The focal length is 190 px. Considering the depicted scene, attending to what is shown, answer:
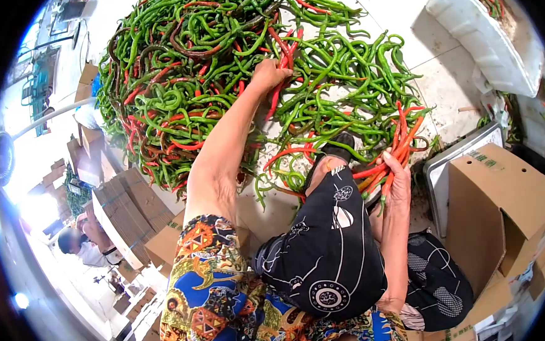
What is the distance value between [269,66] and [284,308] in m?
0.449

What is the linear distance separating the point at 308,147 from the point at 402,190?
311 mm

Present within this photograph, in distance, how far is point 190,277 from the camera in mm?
169

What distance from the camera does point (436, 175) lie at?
14.34 inches

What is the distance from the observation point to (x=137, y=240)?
0.740m

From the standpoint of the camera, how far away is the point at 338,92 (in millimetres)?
472

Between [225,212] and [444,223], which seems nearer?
[225,212]

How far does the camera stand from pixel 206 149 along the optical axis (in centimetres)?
30.4

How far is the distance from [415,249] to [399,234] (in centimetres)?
8.6

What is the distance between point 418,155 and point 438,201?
0.502 feet

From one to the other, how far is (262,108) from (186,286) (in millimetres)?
526

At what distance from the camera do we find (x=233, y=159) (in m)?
0.330

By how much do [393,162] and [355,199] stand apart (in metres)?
0.141

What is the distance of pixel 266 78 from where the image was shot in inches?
14.41

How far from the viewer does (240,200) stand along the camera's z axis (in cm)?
73.9

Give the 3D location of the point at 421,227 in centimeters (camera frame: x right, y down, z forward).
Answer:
(53.5, 20.2, 51.2)

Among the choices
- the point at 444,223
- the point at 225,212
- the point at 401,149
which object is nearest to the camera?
the point at 225,212

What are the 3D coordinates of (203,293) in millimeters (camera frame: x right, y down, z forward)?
(-72, 124, 156)

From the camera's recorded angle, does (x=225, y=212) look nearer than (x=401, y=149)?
Yes

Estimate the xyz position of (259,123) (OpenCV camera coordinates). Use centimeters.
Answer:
(-4.2, -15.0, 59.1)

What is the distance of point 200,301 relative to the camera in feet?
0.484

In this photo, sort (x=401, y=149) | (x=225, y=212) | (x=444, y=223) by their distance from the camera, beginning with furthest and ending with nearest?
(x=444, y=223) > (x=401, y=149) > (x=225, y=212)
